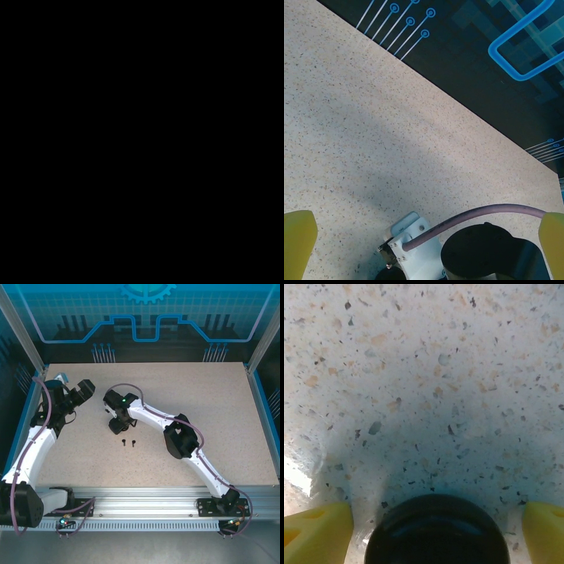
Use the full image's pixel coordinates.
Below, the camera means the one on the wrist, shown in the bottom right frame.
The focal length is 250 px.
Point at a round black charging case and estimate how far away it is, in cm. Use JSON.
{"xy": [437, 534], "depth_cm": 7.5}
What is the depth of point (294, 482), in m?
0.091
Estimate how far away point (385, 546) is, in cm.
7.6
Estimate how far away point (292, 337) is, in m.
0.082
